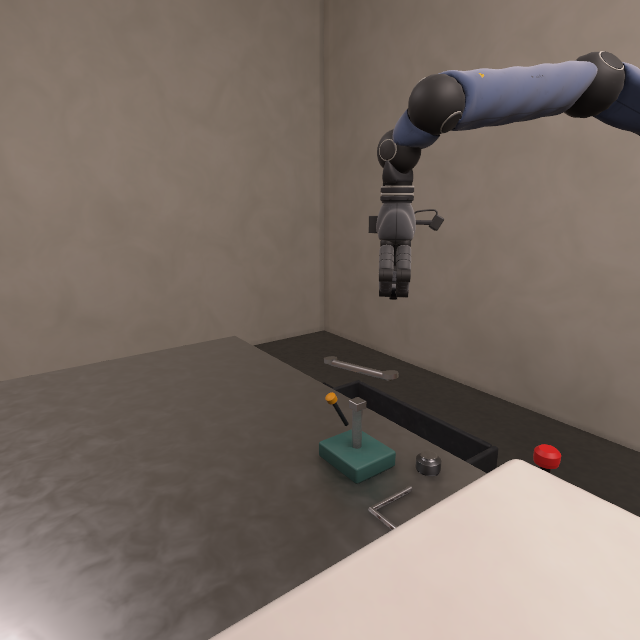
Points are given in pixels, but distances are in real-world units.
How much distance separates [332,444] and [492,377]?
8.617 feet

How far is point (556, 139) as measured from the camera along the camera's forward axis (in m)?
2.695

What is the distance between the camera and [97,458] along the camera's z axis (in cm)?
105.0

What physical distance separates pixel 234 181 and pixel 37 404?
3096 mm

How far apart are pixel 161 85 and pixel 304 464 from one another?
3527mm

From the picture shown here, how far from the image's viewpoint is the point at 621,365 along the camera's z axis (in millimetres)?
2603

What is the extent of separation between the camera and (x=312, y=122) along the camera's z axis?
437.0 centimetres

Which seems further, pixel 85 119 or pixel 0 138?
pixel 85 119

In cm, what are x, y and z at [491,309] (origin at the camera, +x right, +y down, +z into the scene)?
(125.4, -7.7, 324.3)

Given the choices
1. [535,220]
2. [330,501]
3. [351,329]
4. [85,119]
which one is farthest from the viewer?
[351,329]

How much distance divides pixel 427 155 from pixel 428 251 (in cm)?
74.7

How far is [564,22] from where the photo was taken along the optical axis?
8.396 feet

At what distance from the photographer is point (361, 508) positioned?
2.877 feet

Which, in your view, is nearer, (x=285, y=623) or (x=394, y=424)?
(x=285, y=623)

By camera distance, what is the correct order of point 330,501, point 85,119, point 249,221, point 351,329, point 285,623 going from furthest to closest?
point 351,329
point 249,221
point 85,119
point 330,501
point 285,623

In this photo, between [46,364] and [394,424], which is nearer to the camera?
[394,424]

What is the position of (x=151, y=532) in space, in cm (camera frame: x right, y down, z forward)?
(-31.0, 39.1, 81.6)

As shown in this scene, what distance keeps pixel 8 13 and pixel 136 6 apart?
84.8 centimetres

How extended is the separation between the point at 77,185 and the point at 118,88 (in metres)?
0.795

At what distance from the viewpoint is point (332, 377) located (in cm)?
369.8

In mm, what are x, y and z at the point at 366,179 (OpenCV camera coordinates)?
(428, -1293, 4082)

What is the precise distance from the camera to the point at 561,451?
260.9 cm

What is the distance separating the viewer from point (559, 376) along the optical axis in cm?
291.3
